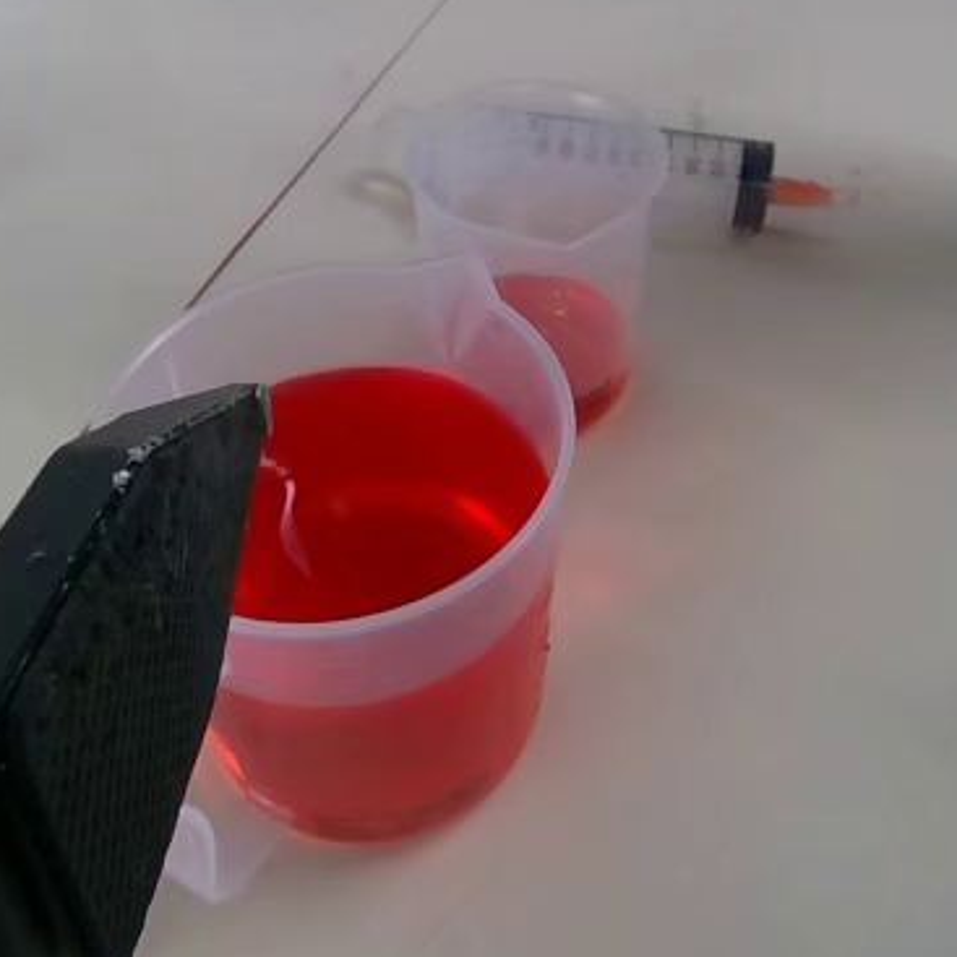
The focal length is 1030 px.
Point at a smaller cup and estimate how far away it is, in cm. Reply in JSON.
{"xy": [535, 178], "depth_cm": 33.1}
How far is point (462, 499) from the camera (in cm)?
24.4
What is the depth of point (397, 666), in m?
0.18
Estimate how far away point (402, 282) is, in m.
0.23
